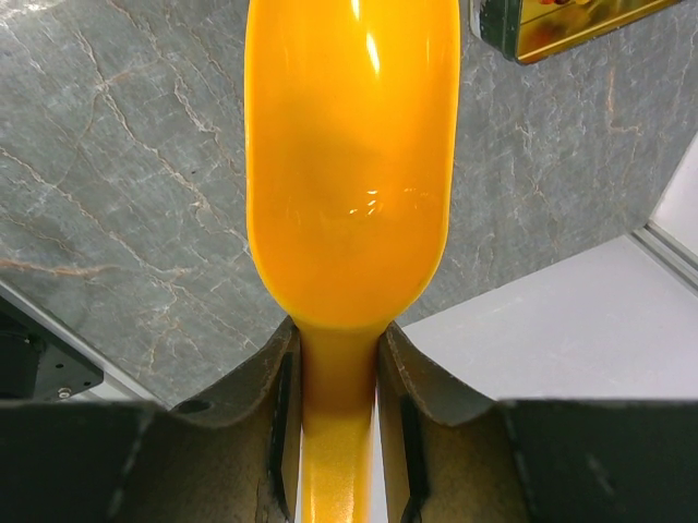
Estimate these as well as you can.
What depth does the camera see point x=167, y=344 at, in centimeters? 43.5 cm
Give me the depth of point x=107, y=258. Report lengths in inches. 13.2 in
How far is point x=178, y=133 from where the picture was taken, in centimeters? 28.7 cm
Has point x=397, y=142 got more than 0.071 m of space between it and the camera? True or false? True
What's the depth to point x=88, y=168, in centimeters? 28.2 cm
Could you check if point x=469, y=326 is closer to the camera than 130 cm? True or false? True
